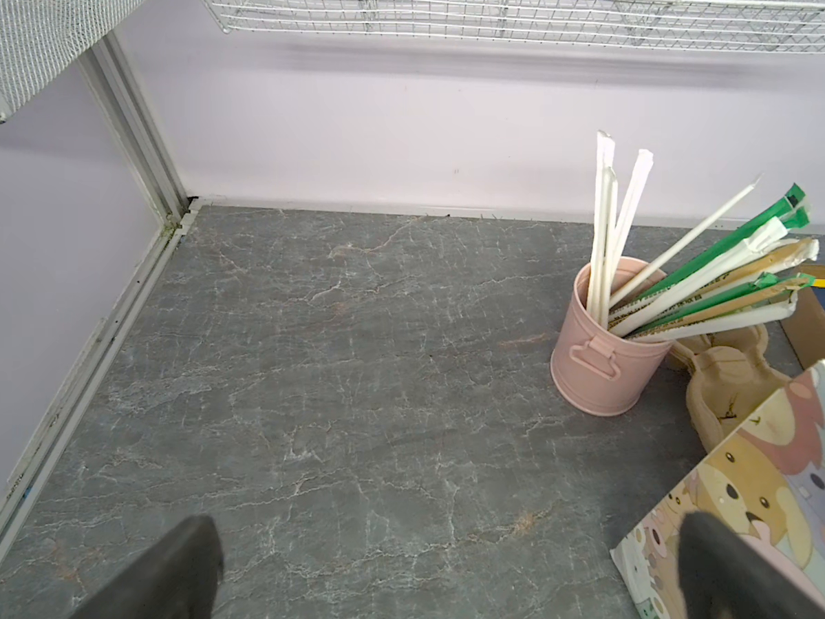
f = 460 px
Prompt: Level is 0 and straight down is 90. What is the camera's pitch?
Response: 52°

